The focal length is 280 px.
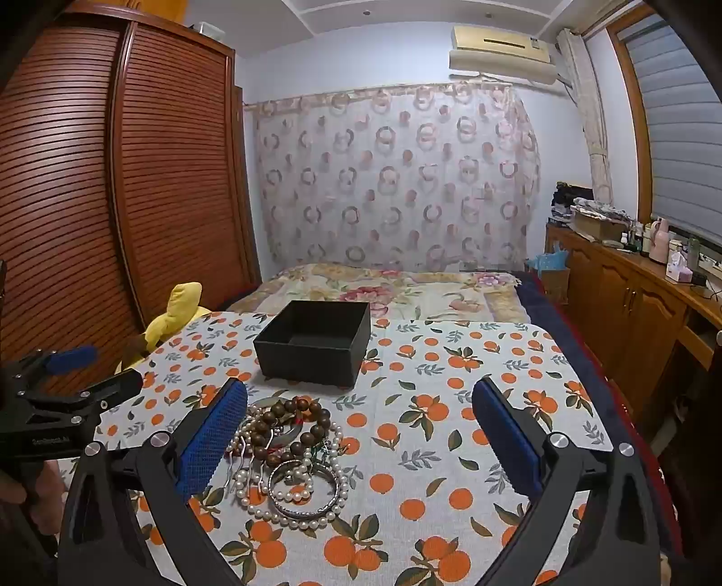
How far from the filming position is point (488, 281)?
1.333 meters

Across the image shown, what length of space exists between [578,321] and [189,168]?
2.277 metres

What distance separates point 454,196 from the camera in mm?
1932

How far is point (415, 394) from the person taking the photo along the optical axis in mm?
310

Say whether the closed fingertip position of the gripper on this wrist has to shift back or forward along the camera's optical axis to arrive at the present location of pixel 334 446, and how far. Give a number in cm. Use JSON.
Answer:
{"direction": "forward", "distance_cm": 11.1}

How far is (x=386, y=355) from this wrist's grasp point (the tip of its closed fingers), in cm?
26.2

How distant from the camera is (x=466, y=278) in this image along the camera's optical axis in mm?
1392

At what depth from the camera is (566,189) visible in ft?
5.033

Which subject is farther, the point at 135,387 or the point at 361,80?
the point at 361,80

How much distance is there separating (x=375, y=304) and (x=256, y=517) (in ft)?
3.482

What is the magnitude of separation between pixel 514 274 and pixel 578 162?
52.11 inches

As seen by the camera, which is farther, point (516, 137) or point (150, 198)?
point (516, 137)

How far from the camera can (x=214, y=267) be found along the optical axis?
3.828 feet

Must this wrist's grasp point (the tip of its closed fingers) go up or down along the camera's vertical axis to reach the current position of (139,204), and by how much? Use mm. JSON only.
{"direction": "up", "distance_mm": 386}

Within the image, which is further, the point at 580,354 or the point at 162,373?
the point at 580,354

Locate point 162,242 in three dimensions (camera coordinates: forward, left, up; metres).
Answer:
(0.837, 0.739, 0.232)

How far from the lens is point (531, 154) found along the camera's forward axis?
63.75 inches

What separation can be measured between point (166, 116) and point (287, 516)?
126.9cm

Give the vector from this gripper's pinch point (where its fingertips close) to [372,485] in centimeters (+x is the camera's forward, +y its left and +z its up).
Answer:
(7.6, -1.0, -12.1)

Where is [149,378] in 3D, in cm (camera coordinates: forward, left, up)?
(34.0, 33.5, -11.9)

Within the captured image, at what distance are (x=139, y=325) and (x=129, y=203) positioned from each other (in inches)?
17.05

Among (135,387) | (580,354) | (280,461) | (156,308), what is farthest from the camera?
(156,308)

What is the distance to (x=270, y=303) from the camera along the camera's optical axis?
3.814 ft

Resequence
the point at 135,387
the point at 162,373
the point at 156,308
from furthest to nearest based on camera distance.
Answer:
1. the point at 156,308
2. the point at 162,373
3. the point at 135,387

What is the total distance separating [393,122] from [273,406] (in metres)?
2.163

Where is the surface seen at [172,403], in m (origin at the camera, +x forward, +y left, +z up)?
(0.296, 0.251, -0.134)

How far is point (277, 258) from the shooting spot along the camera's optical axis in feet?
7.941
